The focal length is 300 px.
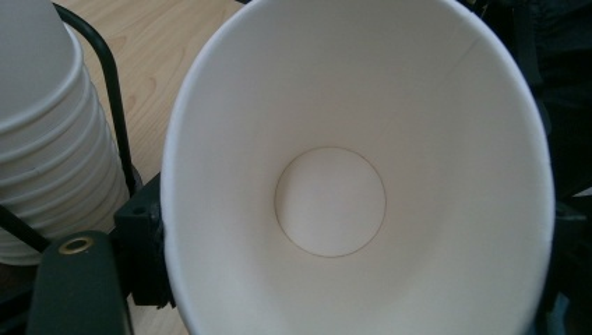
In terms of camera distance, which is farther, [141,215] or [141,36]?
[141,36]

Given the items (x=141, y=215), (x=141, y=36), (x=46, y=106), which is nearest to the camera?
(x=141, y=215)

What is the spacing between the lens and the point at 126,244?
2.61 inches

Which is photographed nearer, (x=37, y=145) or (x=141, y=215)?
(x=141, y=215)

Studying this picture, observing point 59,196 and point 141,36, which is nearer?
point 59,196

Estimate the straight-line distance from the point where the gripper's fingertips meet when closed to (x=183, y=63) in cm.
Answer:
29.1

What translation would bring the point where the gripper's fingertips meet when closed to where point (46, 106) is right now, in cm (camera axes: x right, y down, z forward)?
(-10.9, -2.6, 0.8)

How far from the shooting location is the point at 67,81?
12.7cm

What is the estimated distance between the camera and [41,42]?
113mm

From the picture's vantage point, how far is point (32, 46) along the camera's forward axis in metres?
0.11

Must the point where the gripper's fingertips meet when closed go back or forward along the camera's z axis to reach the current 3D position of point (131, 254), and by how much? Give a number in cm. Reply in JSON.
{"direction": "back", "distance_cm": 4.5}

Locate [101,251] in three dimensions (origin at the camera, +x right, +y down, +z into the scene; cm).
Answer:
(-3.9, 1.7, 6.0)

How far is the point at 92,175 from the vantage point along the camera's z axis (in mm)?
163

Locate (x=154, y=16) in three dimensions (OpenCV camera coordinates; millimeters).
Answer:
(-179, -192, 380)

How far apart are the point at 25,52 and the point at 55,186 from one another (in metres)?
0.06

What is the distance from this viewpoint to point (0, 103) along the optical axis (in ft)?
0.35

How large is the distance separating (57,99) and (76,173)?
43mm

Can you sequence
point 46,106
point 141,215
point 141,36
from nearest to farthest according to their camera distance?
point 141,215
point 46,106
point 141,36

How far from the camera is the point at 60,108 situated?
12.7cm

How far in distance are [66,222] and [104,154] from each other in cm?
4.2

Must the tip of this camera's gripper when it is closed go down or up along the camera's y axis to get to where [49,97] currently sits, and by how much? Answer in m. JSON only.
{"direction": "up", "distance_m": 0.030}

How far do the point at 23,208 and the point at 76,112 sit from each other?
52 mm

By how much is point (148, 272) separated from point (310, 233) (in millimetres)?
88

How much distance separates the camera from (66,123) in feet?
0.43

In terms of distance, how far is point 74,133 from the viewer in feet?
0.46

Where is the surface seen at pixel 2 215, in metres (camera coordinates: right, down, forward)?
(-0.127, 0.021, 0.130)
